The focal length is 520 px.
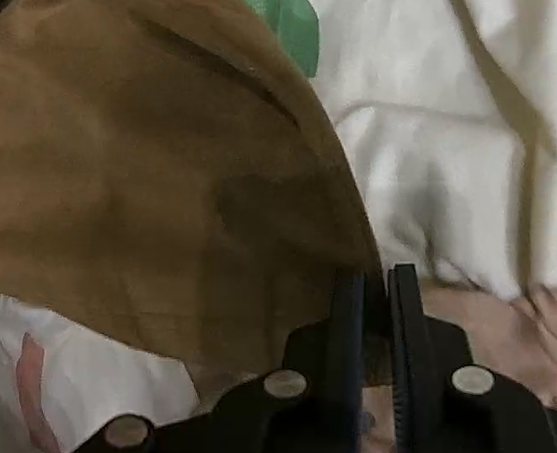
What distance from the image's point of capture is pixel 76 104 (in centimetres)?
23.9

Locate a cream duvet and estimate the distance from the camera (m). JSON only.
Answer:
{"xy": [538, 13], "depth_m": 0.152}

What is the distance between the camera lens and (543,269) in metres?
0.161

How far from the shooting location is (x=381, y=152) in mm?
183

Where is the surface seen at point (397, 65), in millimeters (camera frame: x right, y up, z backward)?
(43, 59, -181)

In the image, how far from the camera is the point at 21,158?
257mm

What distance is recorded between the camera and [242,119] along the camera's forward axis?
191 mm

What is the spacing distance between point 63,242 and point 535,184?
8.13 inches

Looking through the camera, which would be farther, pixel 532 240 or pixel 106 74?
pixel 106 74

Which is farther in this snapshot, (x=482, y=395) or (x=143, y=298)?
(x=143, y=298)

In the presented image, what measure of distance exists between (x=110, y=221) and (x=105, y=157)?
29 mm

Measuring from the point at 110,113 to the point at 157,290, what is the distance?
0.269 ft

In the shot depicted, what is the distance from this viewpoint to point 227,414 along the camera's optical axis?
0.077 meters

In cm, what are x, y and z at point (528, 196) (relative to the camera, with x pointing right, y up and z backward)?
(8.4, 0.8, -16.3)

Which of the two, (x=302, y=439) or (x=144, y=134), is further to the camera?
(x=144, y=134)

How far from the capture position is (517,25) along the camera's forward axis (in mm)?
157

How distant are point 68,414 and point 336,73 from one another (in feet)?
0.791

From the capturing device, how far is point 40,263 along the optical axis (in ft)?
0.807
